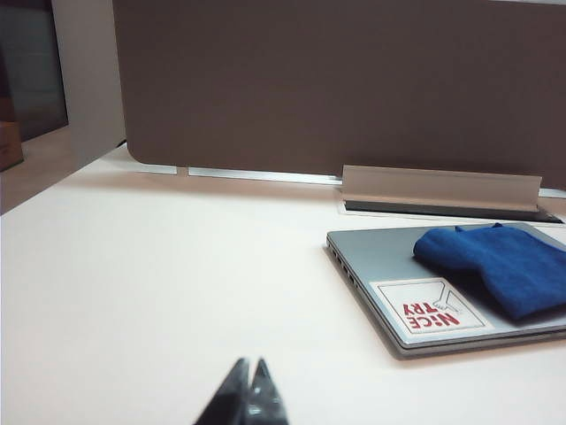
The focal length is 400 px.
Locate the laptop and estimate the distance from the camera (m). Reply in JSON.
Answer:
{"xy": [376, 257], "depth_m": 0.503}

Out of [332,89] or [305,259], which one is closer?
[305,259]

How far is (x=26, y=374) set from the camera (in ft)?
1.068

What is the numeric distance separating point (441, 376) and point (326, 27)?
59.8 centimetres

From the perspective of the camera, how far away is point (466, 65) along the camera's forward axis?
0.720 meters

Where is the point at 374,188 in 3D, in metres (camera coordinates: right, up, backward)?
(0.167, 0.051, -0.798)

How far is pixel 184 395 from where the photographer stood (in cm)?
31.5

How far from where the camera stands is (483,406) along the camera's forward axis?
0.318 meters

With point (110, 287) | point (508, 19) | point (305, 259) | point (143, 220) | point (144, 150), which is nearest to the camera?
point (110, 287)

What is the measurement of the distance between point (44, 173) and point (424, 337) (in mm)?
3334

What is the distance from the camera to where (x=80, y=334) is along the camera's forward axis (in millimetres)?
375

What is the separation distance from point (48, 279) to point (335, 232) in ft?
1.176

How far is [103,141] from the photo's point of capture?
1.836m

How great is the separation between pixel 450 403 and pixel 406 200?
0.518m

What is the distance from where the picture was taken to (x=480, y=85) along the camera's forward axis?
0.732 meters

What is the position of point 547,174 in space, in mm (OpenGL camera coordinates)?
(508, 76, -797)

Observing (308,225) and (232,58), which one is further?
(232,58)

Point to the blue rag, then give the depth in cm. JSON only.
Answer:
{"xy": [500, 262], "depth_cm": 44.6}

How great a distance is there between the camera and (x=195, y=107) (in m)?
0.795
